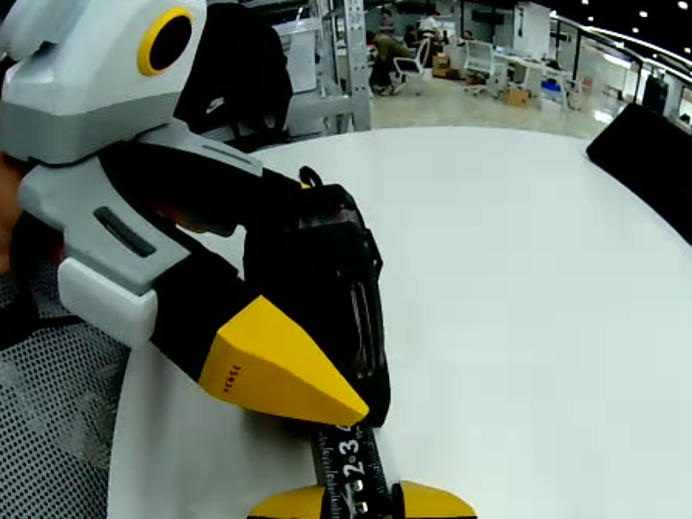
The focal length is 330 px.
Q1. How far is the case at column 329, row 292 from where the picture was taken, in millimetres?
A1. 106 millimetres

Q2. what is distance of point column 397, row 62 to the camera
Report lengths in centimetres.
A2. 326.1 centimetres

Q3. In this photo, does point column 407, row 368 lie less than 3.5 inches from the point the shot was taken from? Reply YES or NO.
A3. NO

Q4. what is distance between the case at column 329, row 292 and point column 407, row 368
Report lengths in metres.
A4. 0.073 metres

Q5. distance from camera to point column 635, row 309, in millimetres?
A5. 163 millimetres

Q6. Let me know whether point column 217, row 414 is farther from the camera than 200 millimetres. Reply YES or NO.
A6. NO

